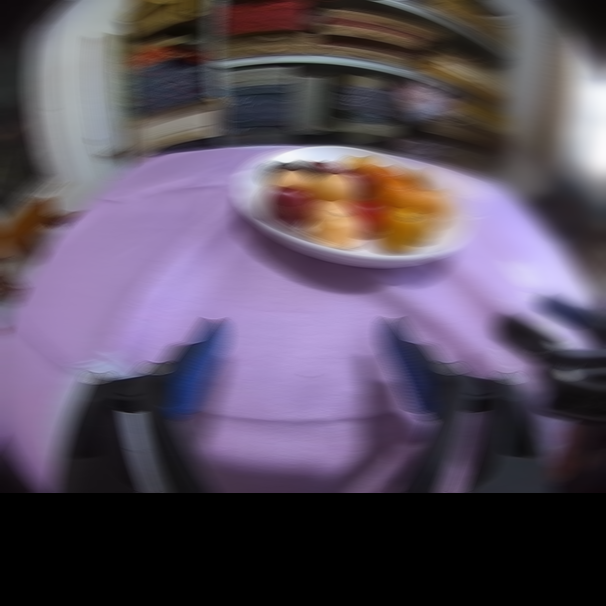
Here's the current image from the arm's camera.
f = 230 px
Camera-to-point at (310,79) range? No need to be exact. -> approx. 100 centimetres
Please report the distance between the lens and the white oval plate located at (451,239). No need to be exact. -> approx. 18 centimetres
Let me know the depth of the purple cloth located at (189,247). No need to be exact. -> approx. 20 centimetres
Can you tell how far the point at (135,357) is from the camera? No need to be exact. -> approx. 12 centimetres
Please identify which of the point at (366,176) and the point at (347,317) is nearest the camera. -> the point at (347,317)
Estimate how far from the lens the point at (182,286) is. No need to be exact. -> approx. 17 centimetres
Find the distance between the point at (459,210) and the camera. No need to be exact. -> approx. 22 centimetres
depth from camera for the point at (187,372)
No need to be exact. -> approx. 7 centimetres
